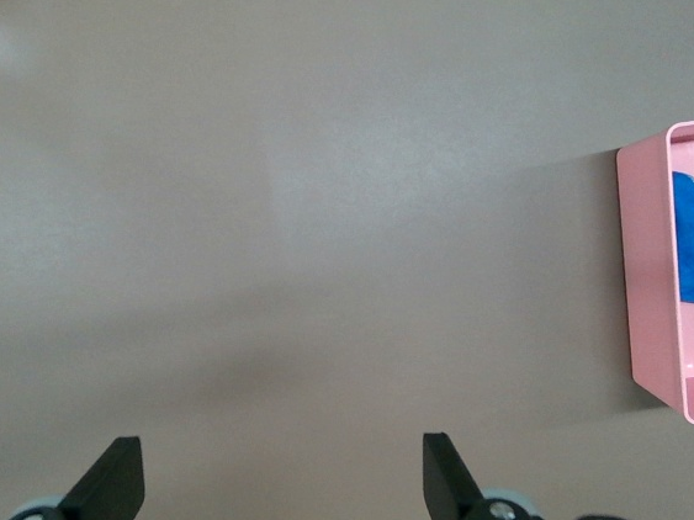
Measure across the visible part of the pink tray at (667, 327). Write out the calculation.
Real span ≈ 29.7 cm
Edges: (661, 133), (661, 398)
Span in pixels = 398 - 133 = 265 px
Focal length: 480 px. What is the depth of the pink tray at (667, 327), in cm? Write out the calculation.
Depth = focal length · real span / span in pixels = 480 · 29.7 / 265 = 53.8 cm
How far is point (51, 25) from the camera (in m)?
0.59
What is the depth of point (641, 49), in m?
0.57
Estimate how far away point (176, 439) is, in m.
0.63
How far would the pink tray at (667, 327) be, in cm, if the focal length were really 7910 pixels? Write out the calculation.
Depth = focal length · real span / span in pixels = 7910 · 29.7 / 265 = 886.5 cm
